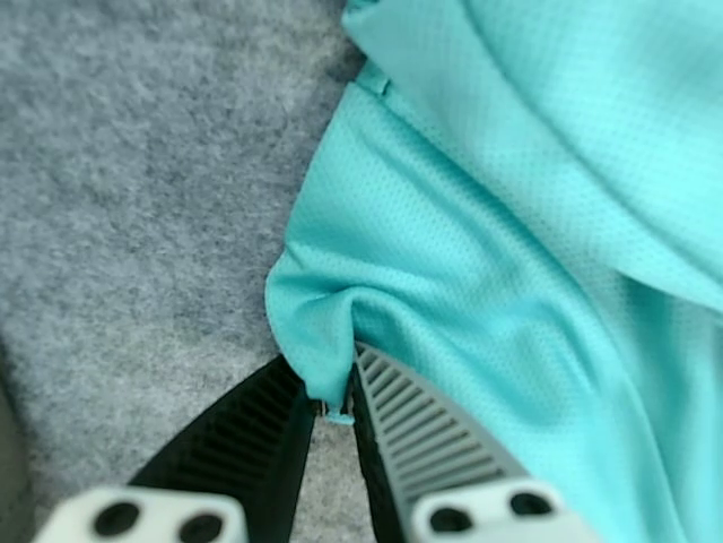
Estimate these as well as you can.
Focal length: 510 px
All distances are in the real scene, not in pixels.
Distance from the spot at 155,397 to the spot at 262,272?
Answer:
4.9 cm
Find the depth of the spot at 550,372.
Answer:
13.1 cm
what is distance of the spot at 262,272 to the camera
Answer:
12.7 cm
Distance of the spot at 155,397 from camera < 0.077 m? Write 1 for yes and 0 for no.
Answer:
0
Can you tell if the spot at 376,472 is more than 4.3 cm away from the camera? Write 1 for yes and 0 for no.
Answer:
1
